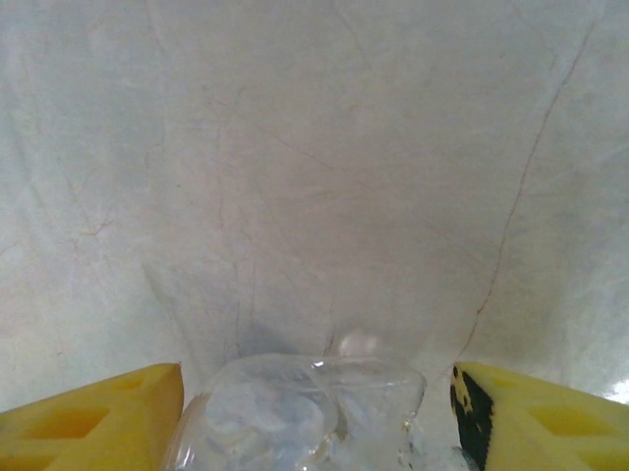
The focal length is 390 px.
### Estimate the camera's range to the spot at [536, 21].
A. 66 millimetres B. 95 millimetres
A.

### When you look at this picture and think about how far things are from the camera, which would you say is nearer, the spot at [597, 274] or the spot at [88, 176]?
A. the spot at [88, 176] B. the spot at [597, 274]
B.

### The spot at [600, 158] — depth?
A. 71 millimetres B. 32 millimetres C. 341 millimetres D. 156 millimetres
A.

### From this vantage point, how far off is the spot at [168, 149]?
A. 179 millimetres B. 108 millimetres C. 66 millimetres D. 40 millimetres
B.

